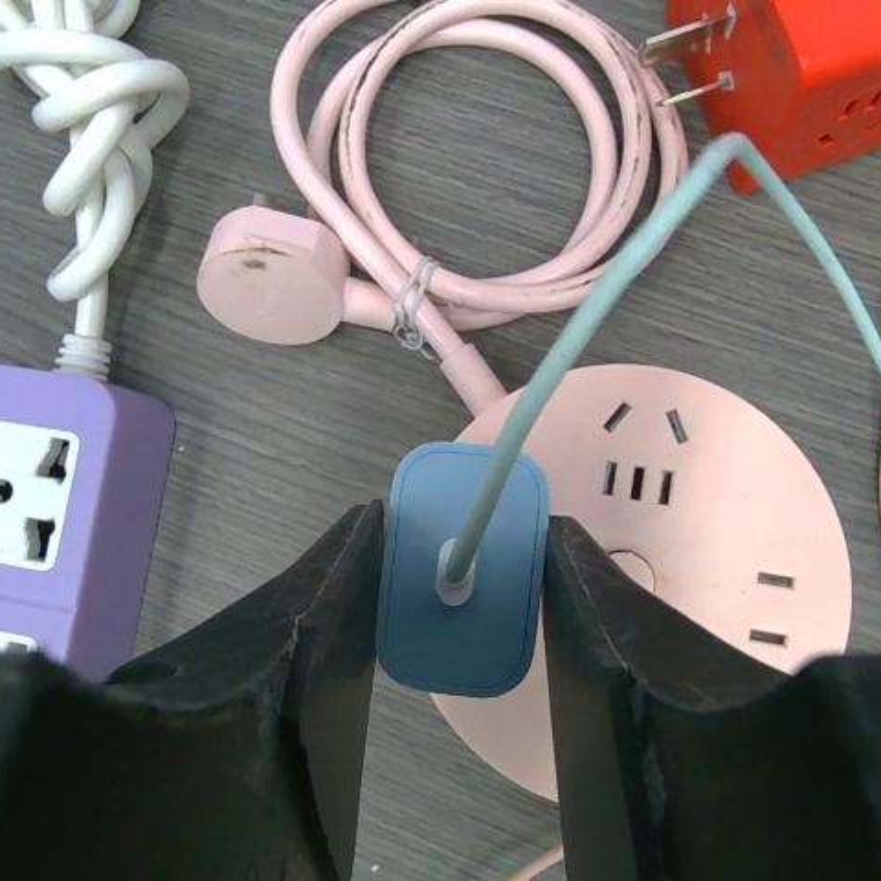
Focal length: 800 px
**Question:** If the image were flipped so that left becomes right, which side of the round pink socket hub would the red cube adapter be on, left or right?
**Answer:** left

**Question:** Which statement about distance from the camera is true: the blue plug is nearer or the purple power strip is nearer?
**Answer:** the blue plug is nearer

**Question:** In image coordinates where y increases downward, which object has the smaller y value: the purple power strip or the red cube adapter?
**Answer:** the red cube adapter

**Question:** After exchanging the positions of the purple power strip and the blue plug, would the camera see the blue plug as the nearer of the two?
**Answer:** no

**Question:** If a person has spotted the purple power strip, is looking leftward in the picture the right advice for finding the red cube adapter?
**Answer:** no

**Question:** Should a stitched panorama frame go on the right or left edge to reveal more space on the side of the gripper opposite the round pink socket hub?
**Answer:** left

